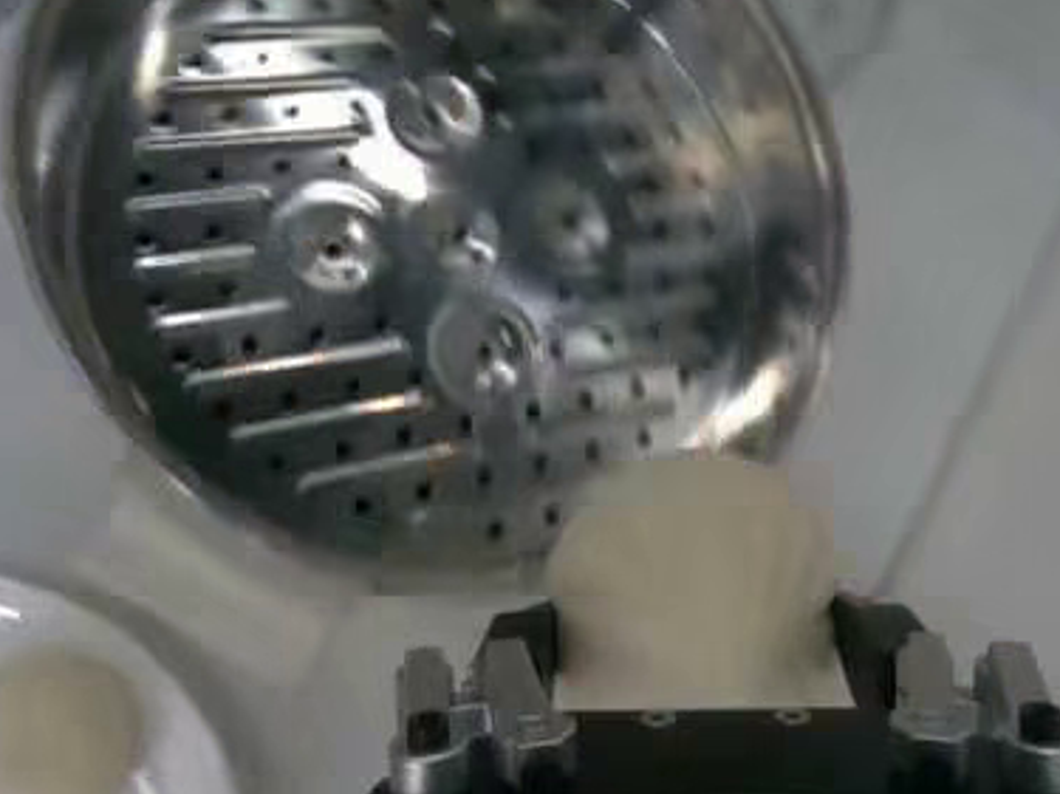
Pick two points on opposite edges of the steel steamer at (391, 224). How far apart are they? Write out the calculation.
True span ≈ 29.1 cm
Endpoints: (15, 224), (846, 224)
Span in pixels = 846 - 15 = 831 px
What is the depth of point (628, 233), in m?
0.427
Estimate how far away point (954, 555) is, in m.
0.588
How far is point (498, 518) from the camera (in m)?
0.387
